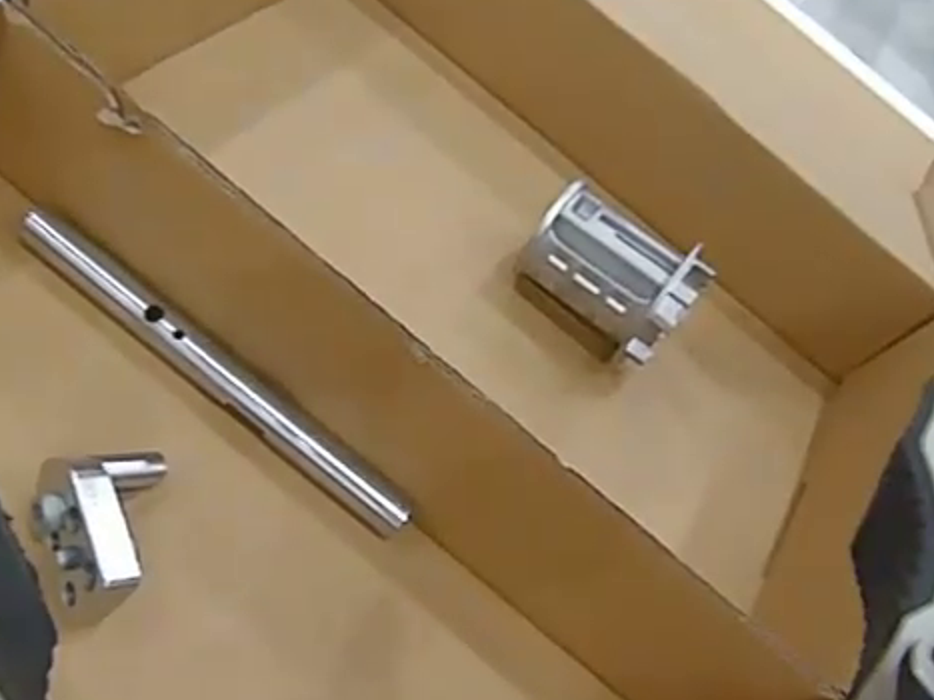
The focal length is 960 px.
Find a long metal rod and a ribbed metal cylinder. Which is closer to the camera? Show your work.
Long metal rod: at (215, 371), depth: about 29.5 cm
Ribbed metal cylinder: at (613, 271), depth: about 35.7 cm
Depths: 29.5 < 35.7
Closer to the camera: long metal rod
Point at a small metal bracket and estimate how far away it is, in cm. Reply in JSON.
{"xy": [93, 523], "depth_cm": 23.9}
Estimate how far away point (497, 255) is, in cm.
39.2
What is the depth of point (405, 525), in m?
0.305
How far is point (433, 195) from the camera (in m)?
0.396
